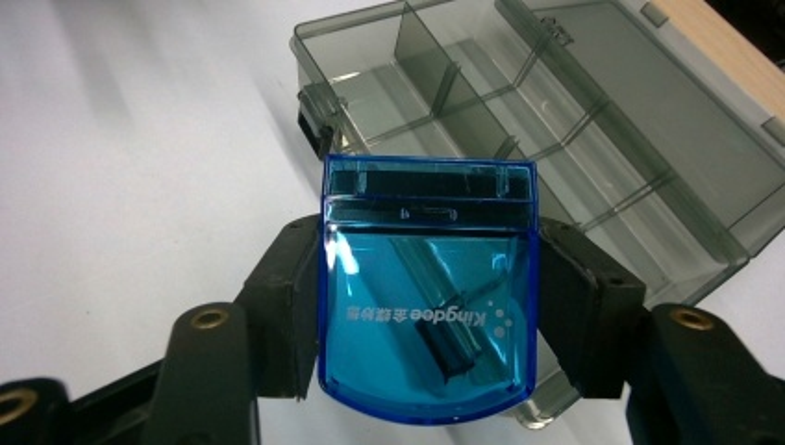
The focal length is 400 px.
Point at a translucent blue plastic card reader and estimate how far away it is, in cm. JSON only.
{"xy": [428, 279], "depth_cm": 8.4}
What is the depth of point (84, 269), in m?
0.169
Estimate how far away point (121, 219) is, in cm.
18.0
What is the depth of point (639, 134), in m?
0.197
